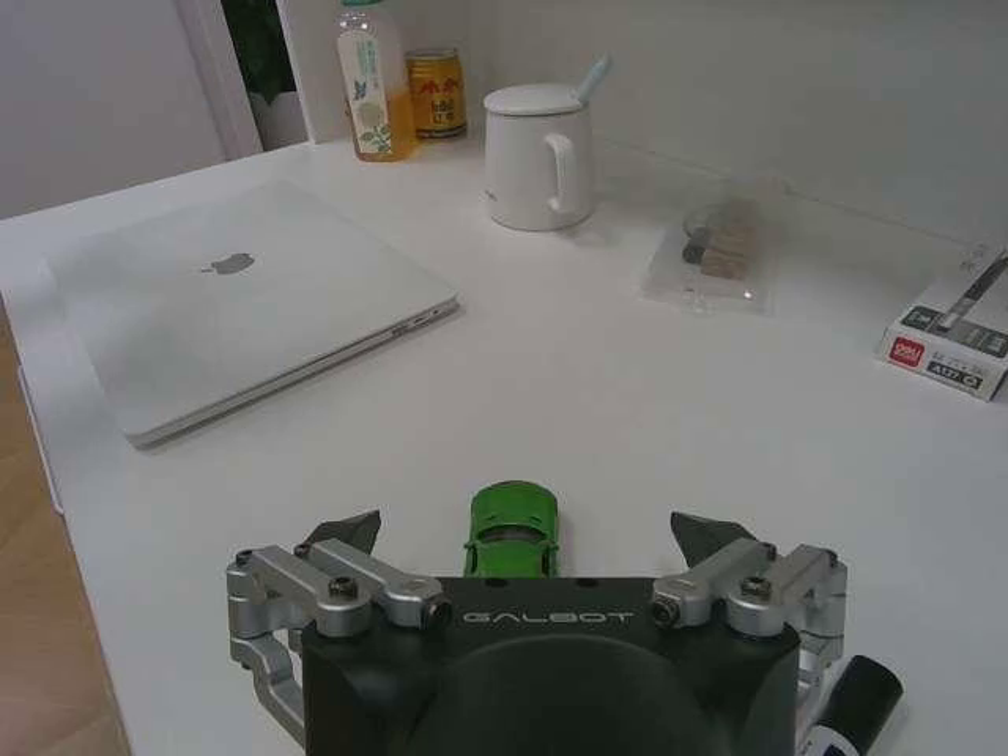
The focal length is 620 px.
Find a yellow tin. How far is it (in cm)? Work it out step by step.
Location: (433, 93)
Endpoints: (410, 97), (463, 93)
Span in pixels = sqrt((463 - 410)^2 + (97 - 93)^2) = 53 px
Physical span ≈ 5.6 cm
Depth = focal length * physical span / span in pixels = 620 * 5.6 / 53 = 65.5 cm
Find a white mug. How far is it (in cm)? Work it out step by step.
Location: (533, 153)
Endpoints: (537, 85), (540, 229)
Span in pixels = sqrt((540 - 537)^2 + (229 - 85)^2) = 144 px
Physical span ≈ 10.2 cm
Depth = focal length * physical span / span in pixels = 620 * 10.2 / 144 = 43.9 cm
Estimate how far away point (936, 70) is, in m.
0.388
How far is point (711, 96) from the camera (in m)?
0.522
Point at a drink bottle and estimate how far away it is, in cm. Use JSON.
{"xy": [364, 77], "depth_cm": 58.2}
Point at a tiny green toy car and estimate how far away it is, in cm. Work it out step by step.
Location: (514, 528)
Endpoints: (470, 529), (558, 529)
Span in pixels = 558 - 470 = 88 px
Physical span ≈ 3.4 cm
Depth = focal length * physical span / span in pixels = 620 * 3.4 / 88 = 24.0 cm
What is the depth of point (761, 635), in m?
0.111
